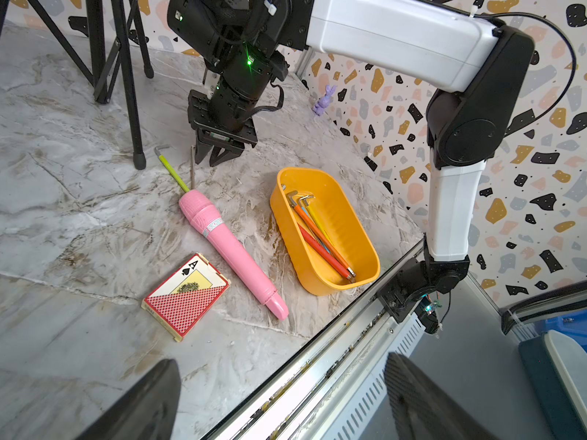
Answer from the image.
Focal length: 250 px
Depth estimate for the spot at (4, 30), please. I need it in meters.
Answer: roughly 0.395 metres
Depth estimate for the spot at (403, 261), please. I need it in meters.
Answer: roughly 0.630 metres
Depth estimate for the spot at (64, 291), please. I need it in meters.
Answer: roughly 0.263 metres
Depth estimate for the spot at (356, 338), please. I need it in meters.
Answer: roughly 0.430 metres
